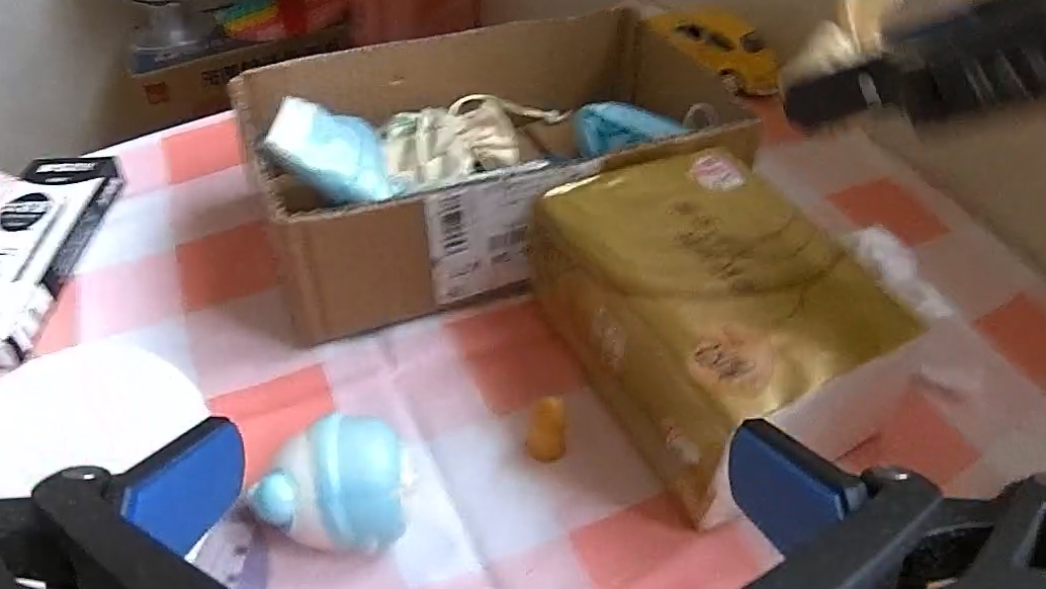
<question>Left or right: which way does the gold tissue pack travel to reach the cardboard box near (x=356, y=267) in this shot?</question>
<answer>Left.</answer>
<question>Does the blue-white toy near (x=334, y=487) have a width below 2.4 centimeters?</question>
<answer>No.</answer>
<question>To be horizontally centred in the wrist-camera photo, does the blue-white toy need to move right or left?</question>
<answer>Right.</answer>
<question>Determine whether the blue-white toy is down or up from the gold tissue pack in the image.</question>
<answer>Down.</answer>
